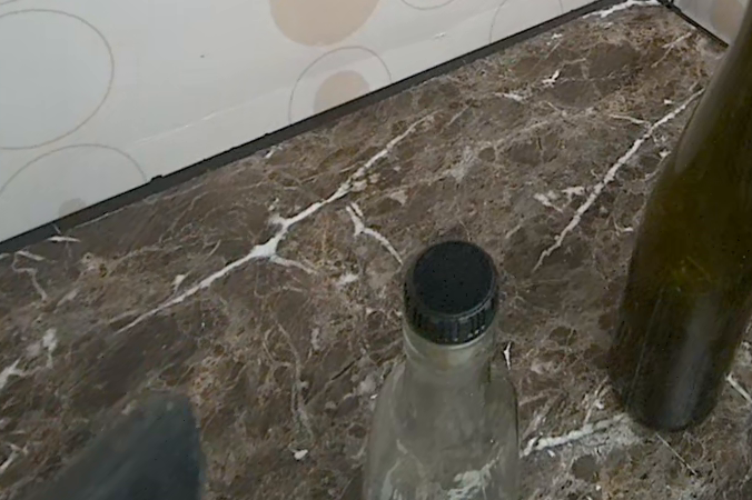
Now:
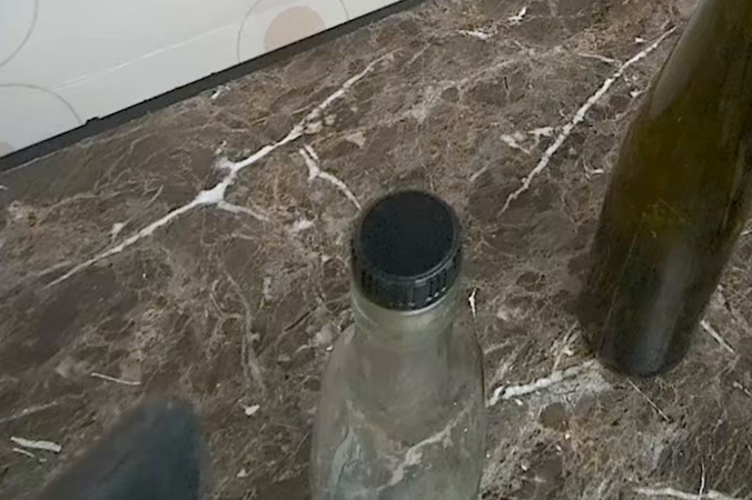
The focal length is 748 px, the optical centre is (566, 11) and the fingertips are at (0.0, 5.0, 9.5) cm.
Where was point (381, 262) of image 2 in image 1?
[428, 298]
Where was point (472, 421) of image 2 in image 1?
[508, 465]
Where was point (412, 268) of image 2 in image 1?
[456, 305]
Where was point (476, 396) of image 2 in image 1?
[511, 442]
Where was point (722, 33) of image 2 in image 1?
[736, 101]
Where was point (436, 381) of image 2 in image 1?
[477, 417]
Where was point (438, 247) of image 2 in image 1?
[481, 287]
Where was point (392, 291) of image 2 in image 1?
[437, 327]
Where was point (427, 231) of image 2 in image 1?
[470, 272]
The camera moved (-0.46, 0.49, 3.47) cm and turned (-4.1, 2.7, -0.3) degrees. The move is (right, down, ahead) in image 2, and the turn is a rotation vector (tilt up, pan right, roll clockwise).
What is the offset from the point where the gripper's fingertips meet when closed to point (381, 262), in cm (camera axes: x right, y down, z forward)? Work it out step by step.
Same point in image 1: (428, 298)
Lens distortion: small, but non-square pixels can throw off triangulation
Depth by eye: about 18.7 cm
Right of the camera: about -4.6 cm
Down from the camera: about 5.9 cm
From the fingertips = (right, down, depth) - fingertips = (-4.6, 5.9, 18.7) - (0.0, 5.0, 9.5) = (-4.6, 0.9, 9.2) cm
Between the fingers? no
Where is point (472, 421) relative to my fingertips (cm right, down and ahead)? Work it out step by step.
Same point in image 1: (508, 465)
Lens distortion: small, but non-square pixels can throw off triangulation
Depth by eye: about 24.1 cm
Right of the camera: about -3.0 cm
Down from the camera: about 12.4 cm
From the fingertips = (right, down, depth) - fingertips = (-3.0, 12.4, 24.1) - (0.0, 5.0, 9.5) = (-3.0, 7.4, 14.6) cm
Between the fingers? no
